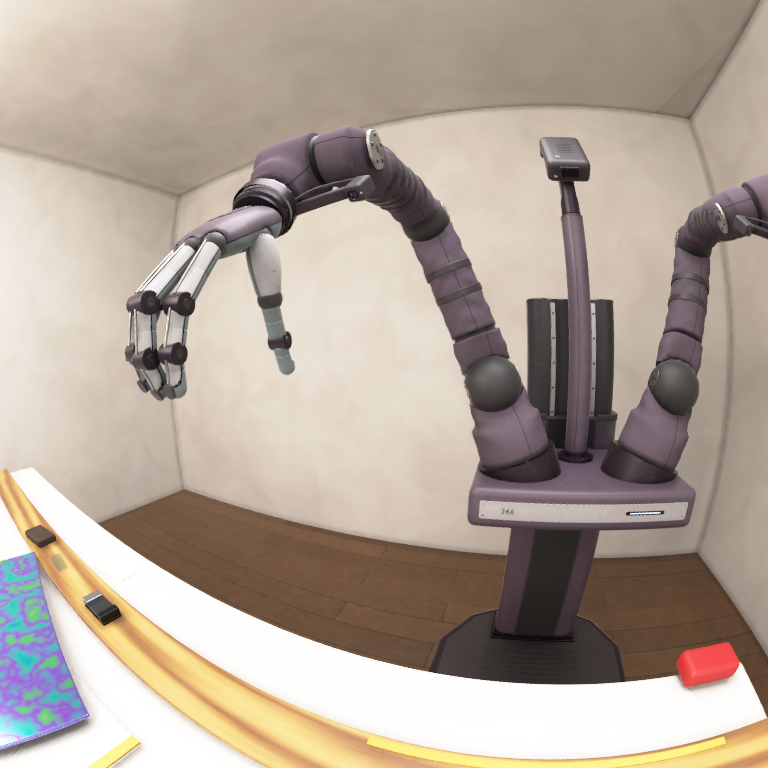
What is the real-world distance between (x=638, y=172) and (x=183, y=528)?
3.526m

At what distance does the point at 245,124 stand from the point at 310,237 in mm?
873

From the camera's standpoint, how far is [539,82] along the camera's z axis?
123.5 cm

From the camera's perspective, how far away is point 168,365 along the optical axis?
0.618 ft

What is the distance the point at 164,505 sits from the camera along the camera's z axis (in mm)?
2310

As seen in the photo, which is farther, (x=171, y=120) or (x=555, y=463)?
(x=171, y=120)

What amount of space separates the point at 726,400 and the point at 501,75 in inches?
81.21

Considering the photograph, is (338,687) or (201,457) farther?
(201,457)

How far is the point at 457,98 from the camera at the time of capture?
1.484 metres

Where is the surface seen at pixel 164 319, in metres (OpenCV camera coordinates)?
(-1.806, -0.531, 2.488)

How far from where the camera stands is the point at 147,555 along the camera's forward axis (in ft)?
5.262

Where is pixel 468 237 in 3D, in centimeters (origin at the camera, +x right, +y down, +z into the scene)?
(43.8, -75.9, 168.9)

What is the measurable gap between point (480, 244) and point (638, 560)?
1961 millimetres

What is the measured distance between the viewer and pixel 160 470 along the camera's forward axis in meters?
2.452

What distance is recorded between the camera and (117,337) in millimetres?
2073

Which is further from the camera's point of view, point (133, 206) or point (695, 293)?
point (133, 206)

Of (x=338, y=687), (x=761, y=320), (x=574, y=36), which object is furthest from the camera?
(x=761, y=320)

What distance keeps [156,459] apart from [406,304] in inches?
90.63

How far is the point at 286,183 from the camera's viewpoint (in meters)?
0.294

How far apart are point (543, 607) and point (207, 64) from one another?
8.410ft

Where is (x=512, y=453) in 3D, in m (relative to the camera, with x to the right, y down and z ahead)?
(0.234, 0.127, 0.607)

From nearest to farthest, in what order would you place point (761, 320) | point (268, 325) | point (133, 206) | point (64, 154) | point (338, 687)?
point (268, 325) → point (338, 687) → point (761, 320) → point (64, 154) → point (133, 206)

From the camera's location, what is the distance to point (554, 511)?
53.8 cm
